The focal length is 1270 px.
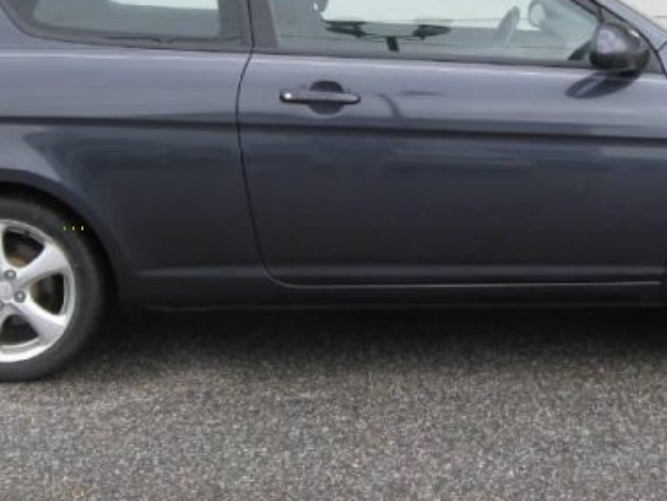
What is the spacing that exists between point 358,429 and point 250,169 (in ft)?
3.06

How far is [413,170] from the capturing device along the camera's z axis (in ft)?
13.9

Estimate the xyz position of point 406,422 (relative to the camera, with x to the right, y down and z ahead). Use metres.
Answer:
(0.23, 0.54, 4.10)

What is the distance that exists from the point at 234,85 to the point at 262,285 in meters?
0.69

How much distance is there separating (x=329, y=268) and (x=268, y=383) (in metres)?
0.48

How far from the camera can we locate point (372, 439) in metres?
3.96

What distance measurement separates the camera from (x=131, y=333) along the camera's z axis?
5.18 metres

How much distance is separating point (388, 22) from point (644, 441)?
163cm

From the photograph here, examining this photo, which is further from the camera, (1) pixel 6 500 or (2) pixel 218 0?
(2) pixel 218 0

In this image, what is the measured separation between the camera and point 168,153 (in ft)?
14.1

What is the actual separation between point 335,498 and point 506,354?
1384mm

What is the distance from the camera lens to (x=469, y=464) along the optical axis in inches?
147

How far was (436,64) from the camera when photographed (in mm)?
4272

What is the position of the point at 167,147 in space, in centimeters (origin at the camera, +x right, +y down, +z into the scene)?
(-56, -35, 429)

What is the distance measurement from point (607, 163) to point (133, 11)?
67.5 inches

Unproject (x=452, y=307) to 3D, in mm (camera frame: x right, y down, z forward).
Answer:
(414, 196, 4455)

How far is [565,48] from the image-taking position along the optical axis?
4303mm

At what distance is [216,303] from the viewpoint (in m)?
4.48

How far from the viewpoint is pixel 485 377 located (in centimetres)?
449

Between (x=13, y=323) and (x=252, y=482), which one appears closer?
(x=252, y=482)

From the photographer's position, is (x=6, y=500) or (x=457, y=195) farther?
(x=457, y=195)
